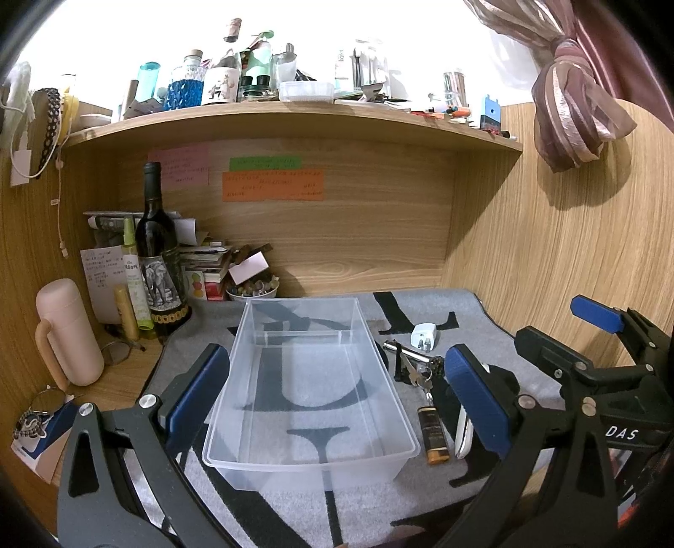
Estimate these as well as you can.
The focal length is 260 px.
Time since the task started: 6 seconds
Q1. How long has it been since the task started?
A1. 6 seconds

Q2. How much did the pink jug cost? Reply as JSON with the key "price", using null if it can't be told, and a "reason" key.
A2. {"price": null, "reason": "The photo does not show what the jug cost."}

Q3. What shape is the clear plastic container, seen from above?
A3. Rectangular

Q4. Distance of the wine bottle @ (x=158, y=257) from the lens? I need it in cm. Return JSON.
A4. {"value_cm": 30.1}

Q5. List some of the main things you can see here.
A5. Plastic container, bottles, pink jug, keys, shelf, curtain, grey cloth

